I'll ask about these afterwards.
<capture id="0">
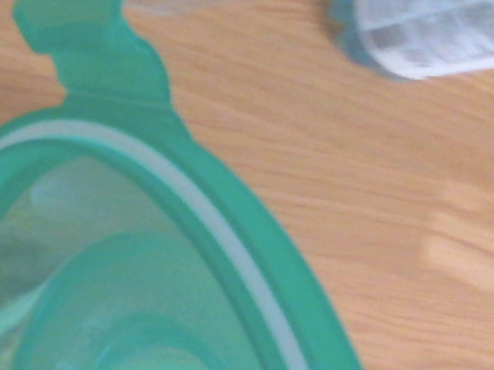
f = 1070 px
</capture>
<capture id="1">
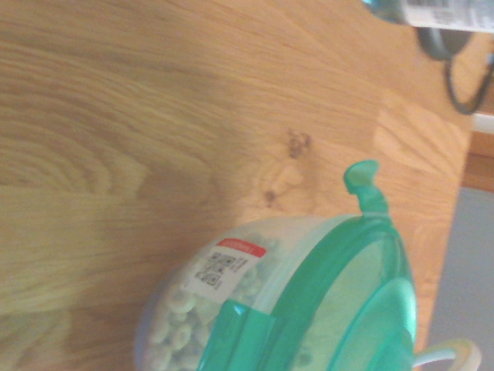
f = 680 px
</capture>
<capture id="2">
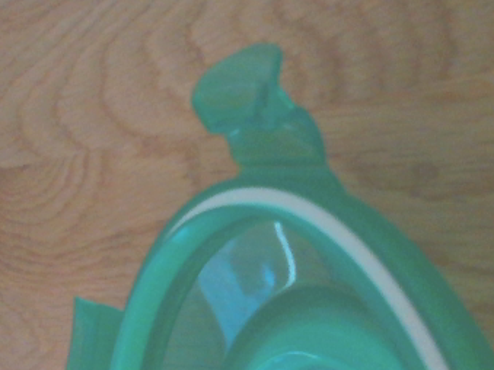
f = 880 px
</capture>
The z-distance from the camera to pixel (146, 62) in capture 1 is 304 millimeters.
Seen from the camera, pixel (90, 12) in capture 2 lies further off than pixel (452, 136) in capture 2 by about 119 millimeters.
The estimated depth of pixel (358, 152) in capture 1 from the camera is 520 millimeters.
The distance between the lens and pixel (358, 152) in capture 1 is 519 millimeters.
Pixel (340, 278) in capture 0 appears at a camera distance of 516 millimeters.
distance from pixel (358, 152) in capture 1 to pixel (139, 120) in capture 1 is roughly 250 millimeters
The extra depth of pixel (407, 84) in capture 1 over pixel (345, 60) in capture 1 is 107 millimeters.
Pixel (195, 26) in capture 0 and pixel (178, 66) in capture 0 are 20 millimeters apart.
